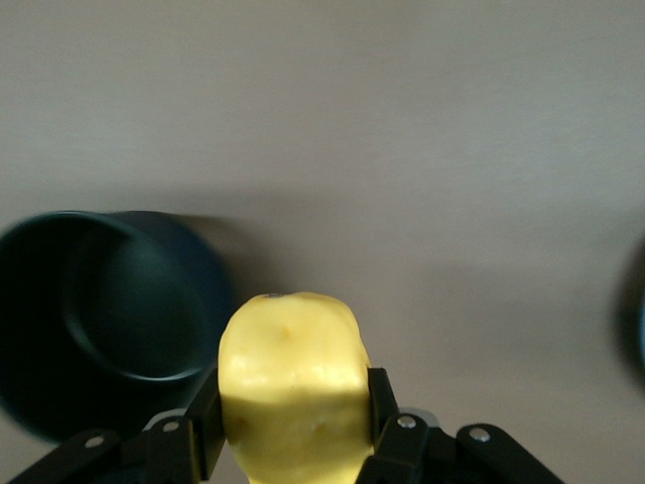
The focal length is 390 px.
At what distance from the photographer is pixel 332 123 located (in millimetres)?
304

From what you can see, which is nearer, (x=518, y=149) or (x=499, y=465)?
(x=499, y=465)

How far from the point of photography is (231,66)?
30.3 centimetres

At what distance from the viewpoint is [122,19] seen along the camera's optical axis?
30.4 centimetres

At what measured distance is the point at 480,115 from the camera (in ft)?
0.965

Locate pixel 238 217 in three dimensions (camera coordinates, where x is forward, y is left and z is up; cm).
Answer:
(32.1, 7.1, 2.2)

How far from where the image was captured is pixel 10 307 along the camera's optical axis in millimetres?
283

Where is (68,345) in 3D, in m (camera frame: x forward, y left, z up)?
(0.323, 0.215, -0.085)

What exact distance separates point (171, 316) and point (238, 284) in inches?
2.55

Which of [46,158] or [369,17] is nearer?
[369,17]

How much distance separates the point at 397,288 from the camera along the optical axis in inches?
12.60

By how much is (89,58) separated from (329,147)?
20.6 cm

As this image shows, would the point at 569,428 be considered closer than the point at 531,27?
No

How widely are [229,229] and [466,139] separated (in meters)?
0.201

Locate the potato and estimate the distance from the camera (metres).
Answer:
(294, 387), 0.123 metres

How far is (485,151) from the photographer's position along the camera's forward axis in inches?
11.73

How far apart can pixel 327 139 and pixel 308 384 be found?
222 mm

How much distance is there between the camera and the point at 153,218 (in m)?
0.286
